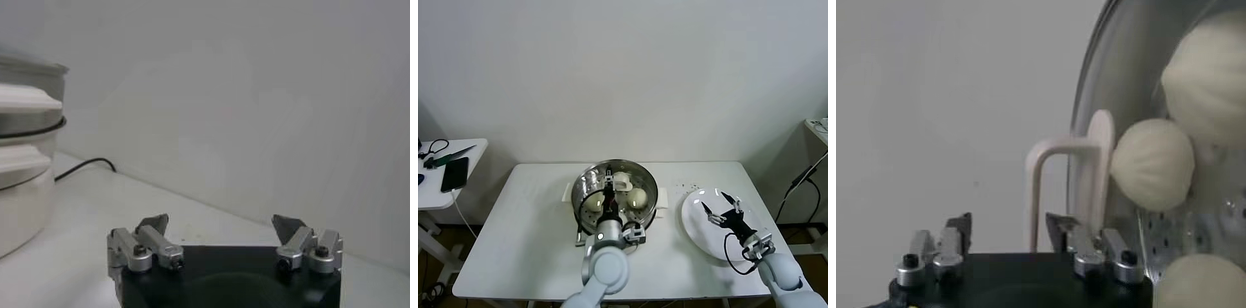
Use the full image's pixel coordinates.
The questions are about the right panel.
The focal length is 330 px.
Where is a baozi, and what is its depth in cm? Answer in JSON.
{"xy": [1235, 76], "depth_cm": 17.4}
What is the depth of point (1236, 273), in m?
0.19
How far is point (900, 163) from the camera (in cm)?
53.7
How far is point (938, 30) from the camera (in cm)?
50.8
